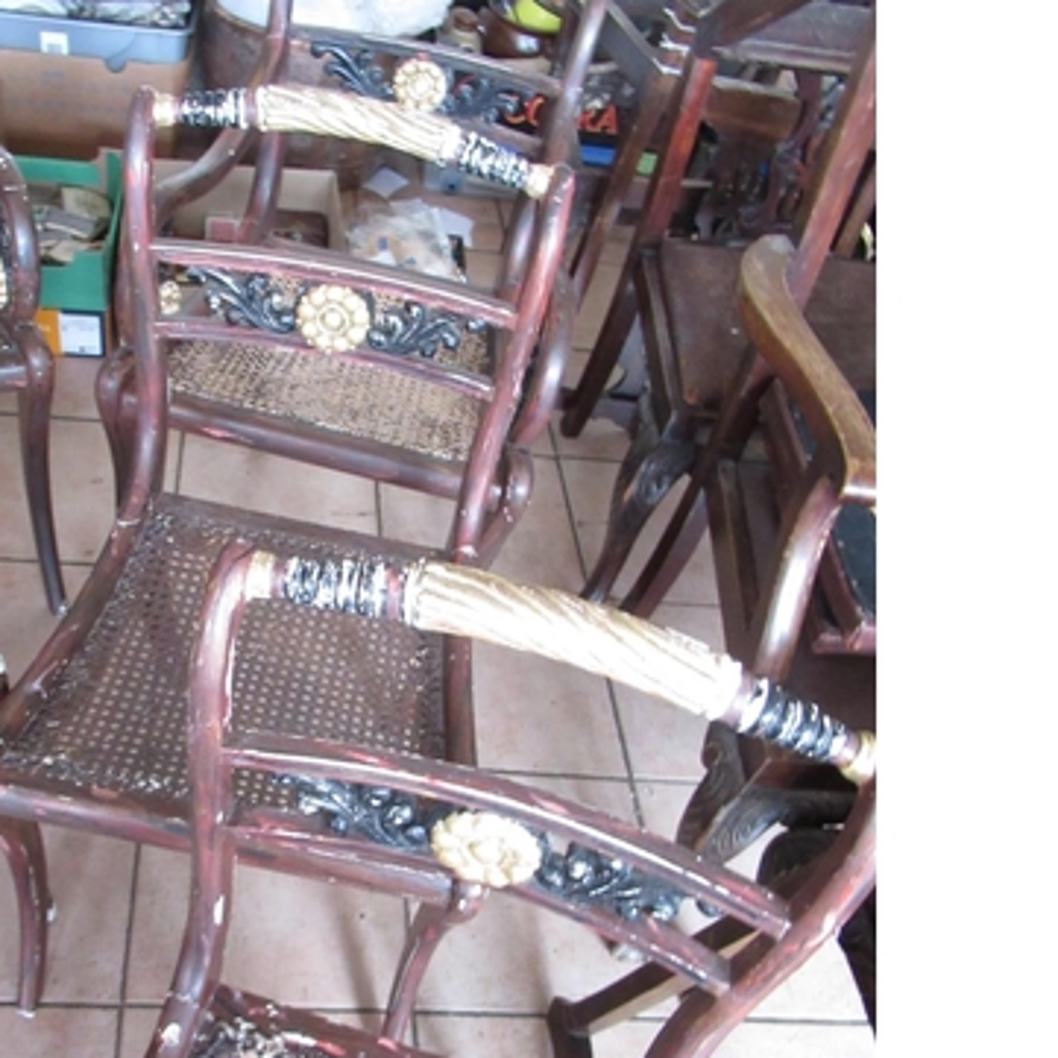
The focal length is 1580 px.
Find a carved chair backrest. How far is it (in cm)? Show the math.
Position in the image: (520, 819)
Endpoints: (197, 649), (801, 965)
Apparent size = √((801 − 197)² + (965 − 649)²) = 682 px
Actual size ≈ 40.6 cm
Depth = focal length × actual size ÷ apparent size = 1580 × 40.6 ÷ 682 = 94.1 cm
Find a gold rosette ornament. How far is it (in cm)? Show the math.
Position in the image: (485, 848)
Endpoints: (432, 836), (540, 863)
Apparent size = √((540 − 432)² + (863 − 836)²) = 111 px
Actual size ≈ 6.7 cm
Depth = focal length × actual size ÷ apparent size = 1580 × 6.7 ÷ 111 = 95.4 cm
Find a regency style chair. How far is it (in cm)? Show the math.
Position in the image: (168, 546)
Endpoints: (27, 1003), (449, 124)
Apparent size = √((449 − 27)² + (1003 − 124)²) = 975 px
Actual size ≈ 79.6 cm
Depth = focal length × actual size ÷ apparent size = 1580 × 79.6 ÷ 975 = 129.0 cm
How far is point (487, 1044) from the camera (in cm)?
149.9
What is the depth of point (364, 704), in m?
1.283
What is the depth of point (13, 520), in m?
1.919
